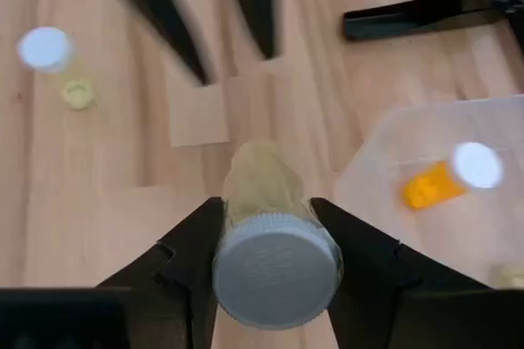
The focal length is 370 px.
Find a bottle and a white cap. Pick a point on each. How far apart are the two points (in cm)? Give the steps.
Bottle: pixel (45, 47), depth ≈ 19.9 cm
White cap: pixel (277, 259), depth ≈ 7.1 cm
Gap across the image ≈ 13.8 cm
Depth gap = 19.9 - 7.1 = 12.8 cm
Total distance = √(gap across the image² + depth gap²) = √(13.8² + 12.8²) = 18.8 cm
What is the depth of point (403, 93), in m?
0.28
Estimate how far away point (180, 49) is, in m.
0.11
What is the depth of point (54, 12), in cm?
27.8
